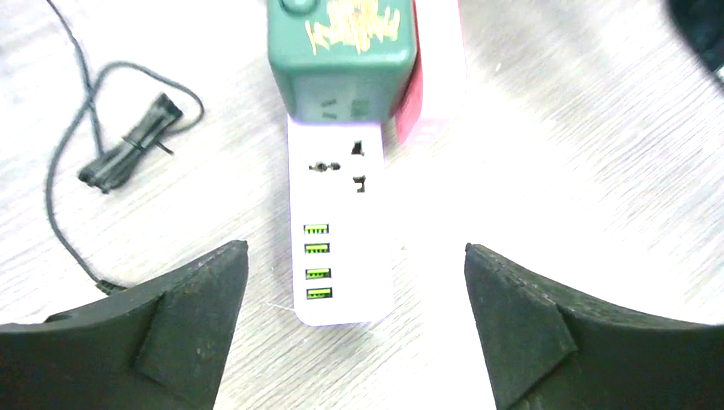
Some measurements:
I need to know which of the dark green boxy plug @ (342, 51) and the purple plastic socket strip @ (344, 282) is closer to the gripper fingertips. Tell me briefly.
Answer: closer: the purple plastic socket strip
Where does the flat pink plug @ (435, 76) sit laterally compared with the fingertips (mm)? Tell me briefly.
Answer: Approximately 31 mm to the right.
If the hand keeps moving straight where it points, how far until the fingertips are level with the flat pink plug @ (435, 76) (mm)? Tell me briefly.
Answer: The flat pink plug @ (435, 76): 47 mm.
